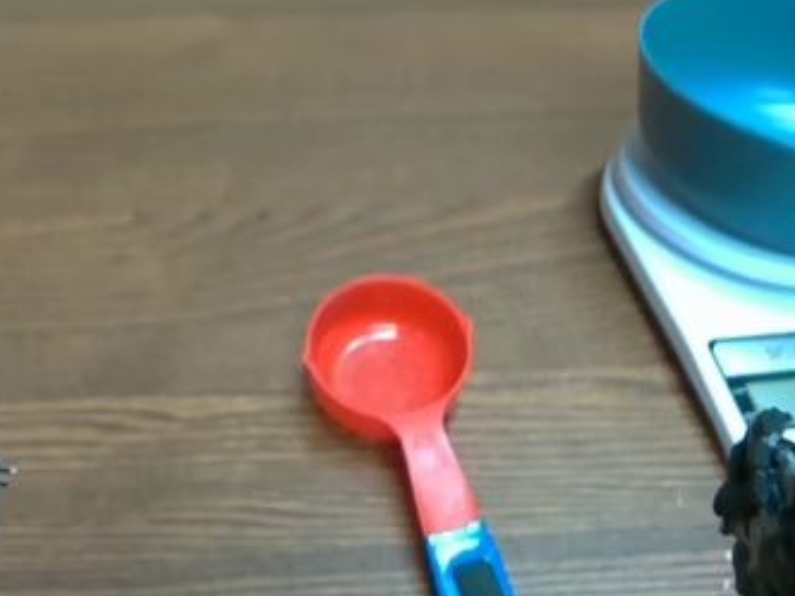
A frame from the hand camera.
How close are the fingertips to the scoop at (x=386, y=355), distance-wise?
approx 23.5 cm

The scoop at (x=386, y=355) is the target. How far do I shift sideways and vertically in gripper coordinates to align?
right: 0.8 cm, down: 13.3 cm

